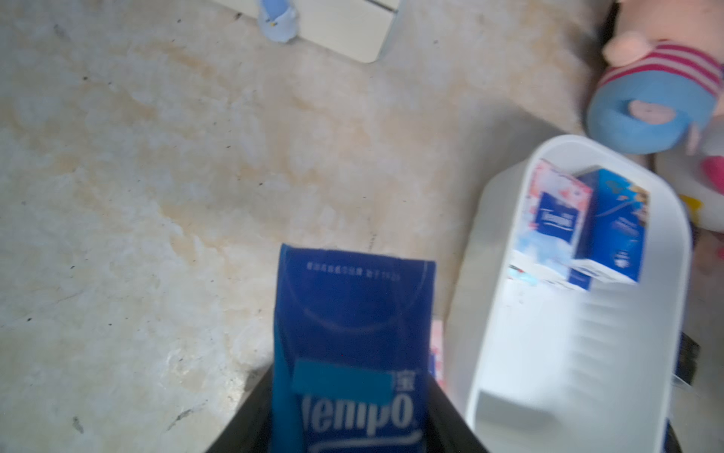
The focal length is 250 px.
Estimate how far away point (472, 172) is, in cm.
24.7
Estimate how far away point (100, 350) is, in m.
0.178
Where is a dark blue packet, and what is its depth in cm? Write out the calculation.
Pixel: (353, 314)
Edges: (274, 348), (429, 356)
Size in the image = √((429 − 274)² + (356 − 348)²) = 155 px
Actual size ≈ 4.1 cm
Depth = focal length × actual size ÷ size in the image = 250 × 4.1 ÷ 155 = 6.6 cm
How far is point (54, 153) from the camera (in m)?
0.182
